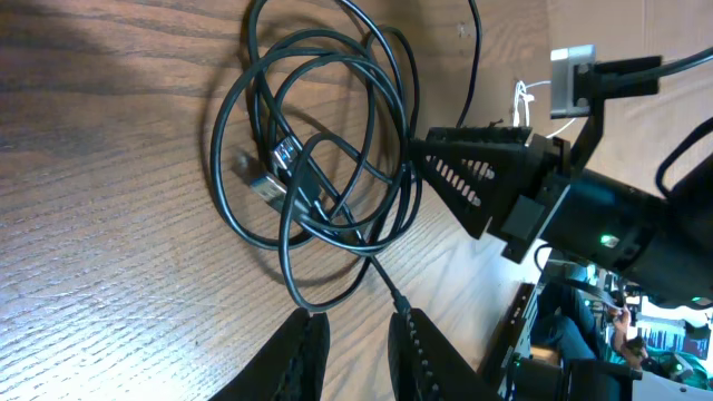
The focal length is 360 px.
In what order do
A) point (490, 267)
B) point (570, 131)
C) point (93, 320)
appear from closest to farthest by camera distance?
point (93, 320) → point (490, 267) → point (570, 131)

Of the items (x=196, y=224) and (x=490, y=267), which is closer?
(x=196, y=224)

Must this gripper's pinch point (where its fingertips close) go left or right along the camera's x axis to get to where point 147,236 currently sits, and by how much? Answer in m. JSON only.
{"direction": "left", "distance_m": 0.086}

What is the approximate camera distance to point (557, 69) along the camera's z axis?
0.206 meters

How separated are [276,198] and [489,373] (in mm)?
430

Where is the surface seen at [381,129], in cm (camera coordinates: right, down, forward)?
(1.8, -5.5, 28.2)

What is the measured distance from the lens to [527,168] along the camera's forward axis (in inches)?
8.21

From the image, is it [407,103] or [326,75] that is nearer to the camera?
[326,75]

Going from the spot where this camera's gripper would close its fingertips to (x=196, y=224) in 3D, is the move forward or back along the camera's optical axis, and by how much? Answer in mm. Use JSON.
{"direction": "forward", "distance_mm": 70}

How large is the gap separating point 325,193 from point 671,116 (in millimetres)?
840

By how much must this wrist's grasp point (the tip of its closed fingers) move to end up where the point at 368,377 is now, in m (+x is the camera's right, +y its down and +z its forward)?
(0.008, 0.101, 0.181)

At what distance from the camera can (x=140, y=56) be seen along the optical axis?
0.145 meters

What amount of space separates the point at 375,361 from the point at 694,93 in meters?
0.832

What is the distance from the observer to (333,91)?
0.238 m

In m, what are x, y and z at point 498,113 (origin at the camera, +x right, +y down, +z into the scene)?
(0.201, -0.127, 0.520)

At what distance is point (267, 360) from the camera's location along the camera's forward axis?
0.213 feet

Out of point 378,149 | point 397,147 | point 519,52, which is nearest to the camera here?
point 378,149

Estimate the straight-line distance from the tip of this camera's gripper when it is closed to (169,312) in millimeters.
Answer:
103

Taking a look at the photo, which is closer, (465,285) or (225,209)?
(225,209)

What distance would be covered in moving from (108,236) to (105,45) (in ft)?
0.238

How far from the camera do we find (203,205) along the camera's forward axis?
168mm

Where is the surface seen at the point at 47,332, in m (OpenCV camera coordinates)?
(-0.107, 0.045, 0.124)

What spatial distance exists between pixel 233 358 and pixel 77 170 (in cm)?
11.2

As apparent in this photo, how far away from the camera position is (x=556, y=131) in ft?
2.620

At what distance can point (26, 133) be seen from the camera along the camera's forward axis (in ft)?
0.387

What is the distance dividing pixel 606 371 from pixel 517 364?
0.344ft

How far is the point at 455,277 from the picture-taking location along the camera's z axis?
406mm
